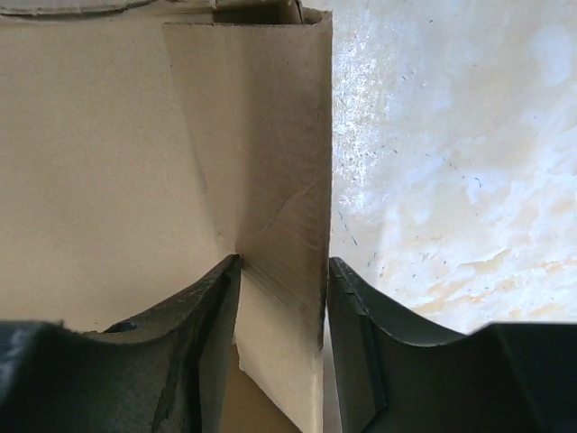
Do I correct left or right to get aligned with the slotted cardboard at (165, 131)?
left
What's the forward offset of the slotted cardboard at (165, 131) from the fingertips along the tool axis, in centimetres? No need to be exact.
4 centimetres
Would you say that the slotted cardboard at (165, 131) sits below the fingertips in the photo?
no
